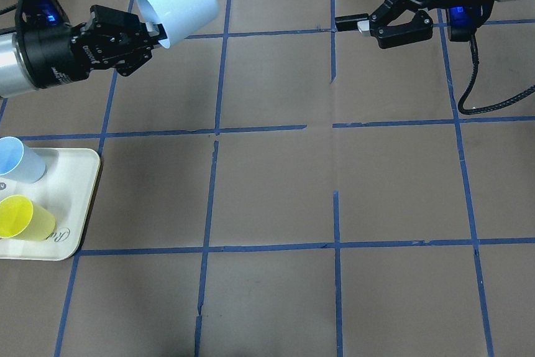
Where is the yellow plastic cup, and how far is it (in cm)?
(17, 217), 80.6 cm
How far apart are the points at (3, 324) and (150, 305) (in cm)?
26.3
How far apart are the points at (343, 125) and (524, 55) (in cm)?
42.2
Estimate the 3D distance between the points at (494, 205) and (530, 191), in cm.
7.2
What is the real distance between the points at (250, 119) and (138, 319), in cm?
41.6
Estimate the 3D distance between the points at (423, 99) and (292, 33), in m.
0.33
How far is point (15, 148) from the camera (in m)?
0.84
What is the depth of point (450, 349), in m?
0.70
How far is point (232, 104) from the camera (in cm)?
91.7
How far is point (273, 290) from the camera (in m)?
0.76
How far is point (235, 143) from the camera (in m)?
0.88
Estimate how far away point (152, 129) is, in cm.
90.3
